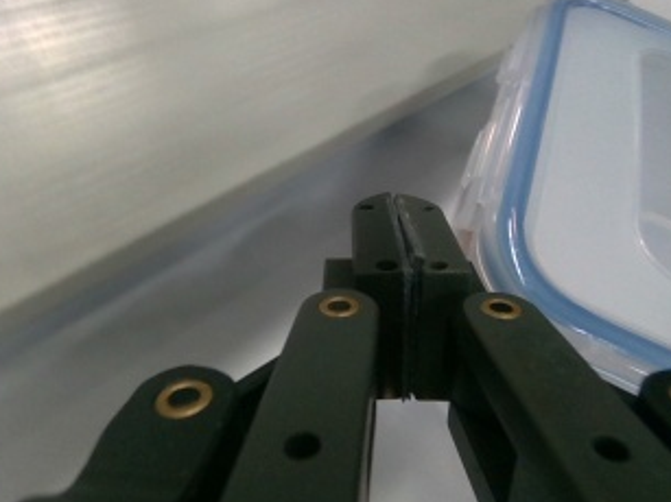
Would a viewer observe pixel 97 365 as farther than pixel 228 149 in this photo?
No

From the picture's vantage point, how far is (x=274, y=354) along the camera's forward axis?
132 millimetres

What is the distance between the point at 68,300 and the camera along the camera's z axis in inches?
4.82

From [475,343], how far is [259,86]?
0.127 meters

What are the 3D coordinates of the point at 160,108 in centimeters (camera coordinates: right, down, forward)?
(-5.5, -4.5, 15.1)

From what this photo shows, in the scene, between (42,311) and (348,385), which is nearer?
(348,385)

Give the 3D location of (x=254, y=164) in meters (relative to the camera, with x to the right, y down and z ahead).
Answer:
(-0.025, -0.027, 0.146)

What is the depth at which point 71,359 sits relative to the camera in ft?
0.398

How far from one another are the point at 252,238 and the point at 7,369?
7.0cm

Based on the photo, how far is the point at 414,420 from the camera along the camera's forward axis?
0.129 meters

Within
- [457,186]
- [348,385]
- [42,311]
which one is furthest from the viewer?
[457,186]

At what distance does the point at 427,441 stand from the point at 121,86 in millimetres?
142

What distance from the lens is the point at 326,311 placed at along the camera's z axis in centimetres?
7.7

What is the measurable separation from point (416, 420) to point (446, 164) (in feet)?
0.326

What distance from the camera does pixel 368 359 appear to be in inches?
2.57

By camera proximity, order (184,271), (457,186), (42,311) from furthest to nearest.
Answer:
(457,186)
(184,271)
(42,311)

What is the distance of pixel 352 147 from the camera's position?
178 mm

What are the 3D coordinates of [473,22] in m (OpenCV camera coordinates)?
(0.064, -0.106, 0.214)

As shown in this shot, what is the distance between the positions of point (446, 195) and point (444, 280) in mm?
99

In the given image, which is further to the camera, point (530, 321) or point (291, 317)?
point (291, 317)

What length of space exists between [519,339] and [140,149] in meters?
0.119

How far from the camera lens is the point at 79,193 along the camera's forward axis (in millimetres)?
130

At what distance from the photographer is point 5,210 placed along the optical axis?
0.123 metres
